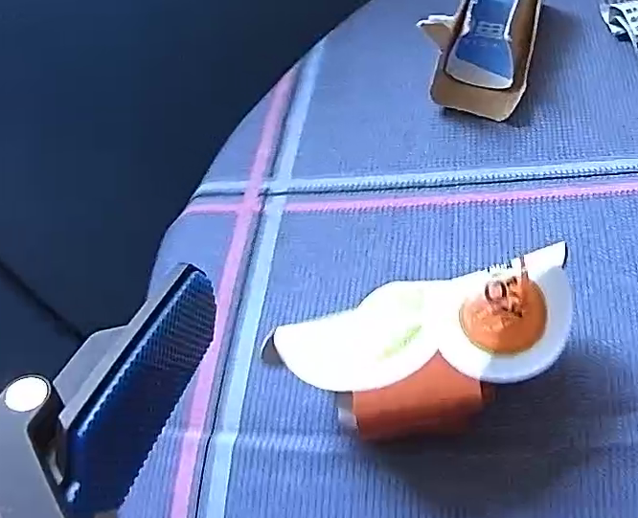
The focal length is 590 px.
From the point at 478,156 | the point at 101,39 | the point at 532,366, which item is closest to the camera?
the point at 532,366

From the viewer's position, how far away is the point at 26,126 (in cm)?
37.4

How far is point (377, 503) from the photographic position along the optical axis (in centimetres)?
15.8

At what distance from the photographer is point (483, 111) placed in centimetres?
21.9

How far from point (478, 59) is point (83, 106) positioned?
282 millimetres

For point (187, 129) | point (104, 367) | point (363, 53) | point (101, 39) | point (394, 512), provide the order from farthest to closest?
point (187, 129)
point (101, 39)
point (363, 53)
point (394, 512)
point (104, 367)

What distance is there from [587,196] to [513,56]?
6.7 cm

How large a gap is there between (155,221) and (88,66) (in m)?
0.155

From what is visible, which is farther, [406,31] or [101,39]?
[101,39]

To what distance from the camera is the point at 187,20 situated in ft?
1.217

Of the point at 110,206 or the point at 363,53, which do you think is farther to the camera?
the point at 110,206

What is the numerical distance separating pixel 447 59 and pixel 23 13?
27.0cm

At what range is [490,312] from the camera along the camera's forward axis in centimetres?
13.8

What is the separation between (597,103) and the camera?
0.683 ft

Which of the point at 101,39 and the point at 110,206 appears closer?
the point at 101,39

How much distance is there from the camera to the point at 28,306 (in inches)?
19.18

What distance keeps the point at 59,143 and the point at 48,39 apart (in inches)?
3.18

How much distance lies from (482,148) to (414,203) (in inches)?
1.35

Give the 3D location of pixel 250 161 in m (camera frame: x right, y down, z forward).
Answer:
(-0.028, -0.039, 0.241)

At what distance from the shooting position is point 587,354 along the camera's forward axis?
0.162 metres

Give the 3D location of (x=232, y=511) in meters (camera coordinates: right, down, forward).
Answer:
(-0.029, 0.077, 0.168)

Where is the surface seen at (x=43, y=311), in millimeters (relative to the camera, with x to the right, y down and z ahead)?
(-252, 60, 500)

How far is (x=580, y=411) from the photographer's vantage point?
0.154 m
